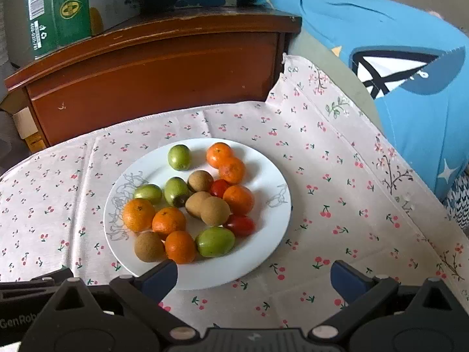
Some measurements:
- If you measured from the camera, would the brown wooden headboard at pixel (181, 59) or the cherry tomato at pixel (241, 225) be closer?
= cherry tomato
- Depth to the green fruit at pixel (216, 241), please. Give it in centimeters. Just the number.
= 21
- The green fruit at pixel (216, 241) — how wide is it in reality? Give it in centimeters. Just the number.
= 3
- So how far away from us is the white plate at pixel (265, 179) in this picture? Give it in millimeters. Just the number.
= 279
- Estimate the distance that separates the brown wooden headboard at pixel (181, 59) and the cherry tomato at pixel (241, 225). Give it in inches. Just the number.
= 11
